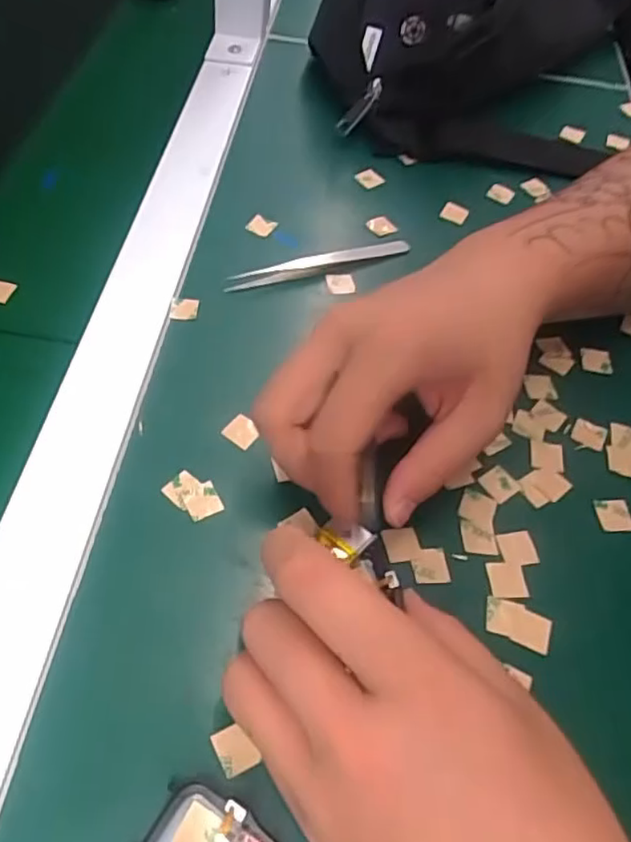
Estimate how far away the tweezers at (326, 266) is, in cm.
36.3
